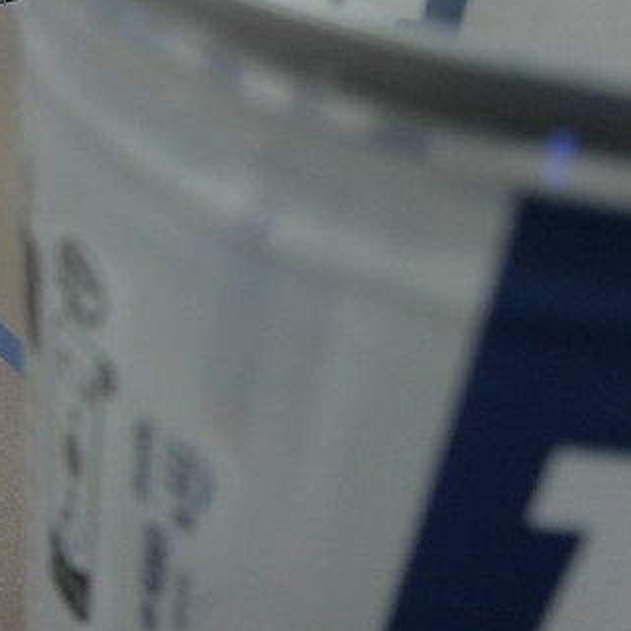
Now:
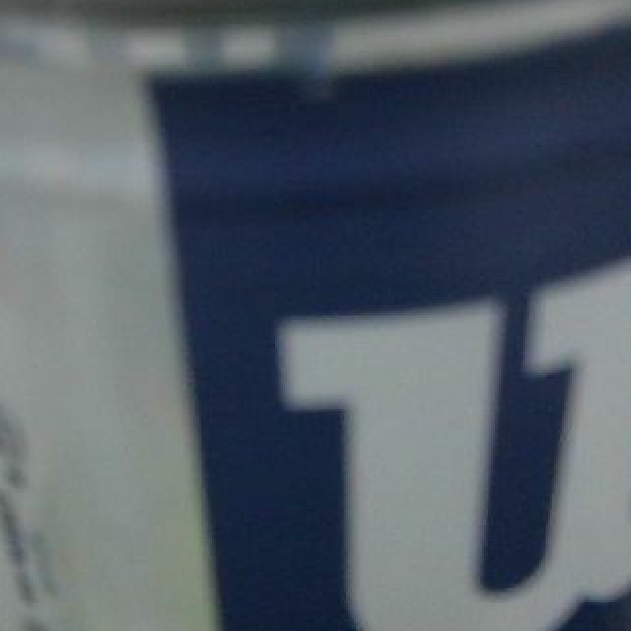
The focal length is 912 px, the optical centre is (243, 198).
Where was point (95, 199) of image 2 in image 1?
moved
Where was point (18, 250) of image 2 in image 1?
moved
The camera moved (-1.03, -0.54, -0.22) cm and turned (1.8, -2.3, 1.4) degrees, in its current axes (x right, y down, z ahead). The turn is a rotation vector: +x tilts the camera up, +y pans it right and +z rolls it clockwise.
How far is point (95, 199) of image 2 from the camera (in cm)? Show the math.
Same point in image 1: it moved, so can't triangulate
Estimated depth ≈ 10.9 cm
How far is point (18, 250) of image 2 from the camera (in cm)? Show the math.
Same point in image 1: it moved, so can't triangulate
Estimated depth ≈ 11.9 cm
